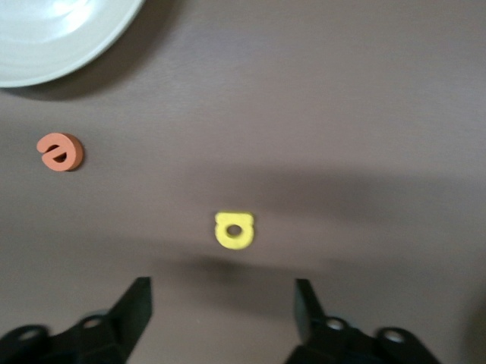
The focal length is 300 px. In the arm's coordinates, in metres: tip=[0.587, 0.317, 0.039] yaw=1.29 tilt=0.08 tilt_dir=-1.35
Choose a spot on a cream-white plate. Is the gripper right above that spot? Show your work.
Cream-white plate: at (49, 37)
Where the gripper would land: (233, 258)
Offset right in the picture ≈ -0.109 m
Offset up in the picture ≈ 0.146 m
Picture right, in the arm's axes = (cos(yaw), sin(yaw)) = (cos(1.29), sin(1.29)) = (0.277, 0.961)
Picture up, in the arm's axes = (-sin(yaw), cos(yaw)) = (-0.961, 0.277)
Move = offset right · picture right + offset up · picture up = -0.109 · (0.277, 0.961) + 0.146 · (-0.961, 0.277) = (-0.170, -0.064) m
Target = tip + move = (0.587, 0.317) + (-0.170, -0.064) = (0.417, 0.253) m
Distance to move = √((-0.170)² + (-0.064)²) = 0.182 m
Lined up (within 0.02 m)? 0.182 ≥ 0.02, so no
